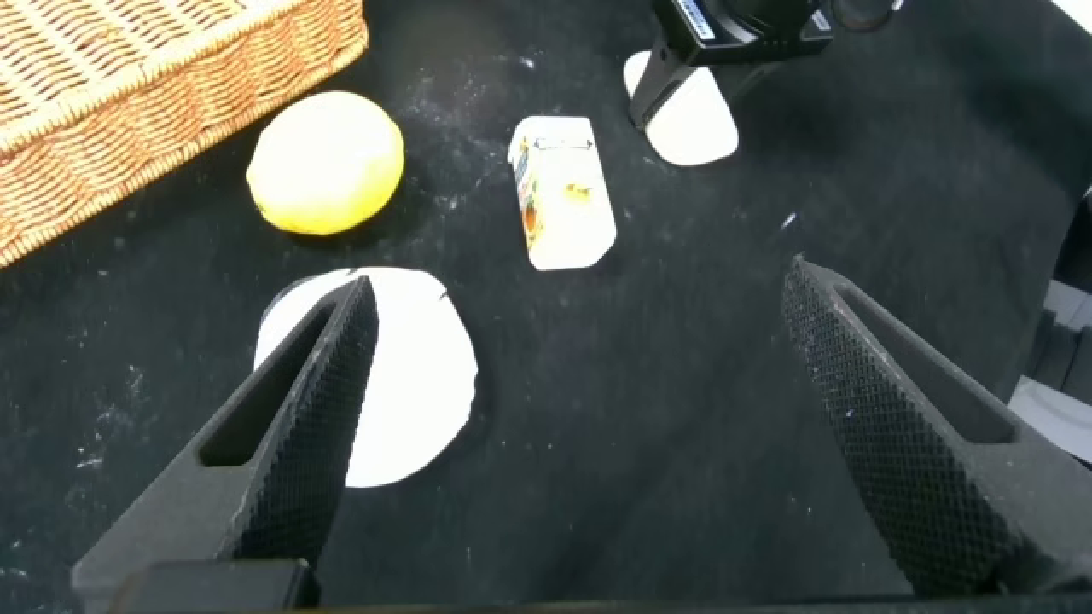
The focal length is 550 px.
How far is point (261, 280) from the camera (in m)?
0.285
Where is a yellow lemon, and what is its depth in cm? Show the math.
Pixel: (325, 173)
Edge pixels: (254, 199), (398, 128)
Size in the image = sqrt((398 - 254)^2 + (199 - 128)^2) = 161 px
True size ≈ 7.8 cm
Distance from the camera = focal length * true size / size in the image = 550 * 7.8 / 161 = 26.6 cm
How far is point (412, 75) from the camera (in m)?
0.351
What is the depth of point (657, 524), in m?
0.292
